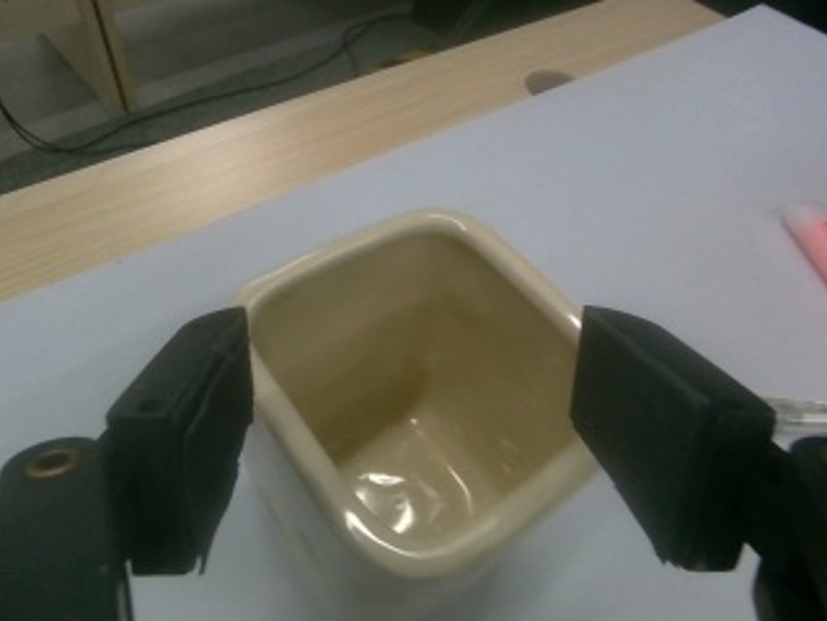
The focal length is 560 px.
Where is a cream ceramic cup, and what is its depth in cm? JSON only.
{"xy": [417, 454], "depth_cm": 22.9}
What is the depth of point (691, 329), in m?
0.279
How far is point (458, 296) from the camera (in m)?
0.183
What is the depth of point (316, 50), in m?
1.682
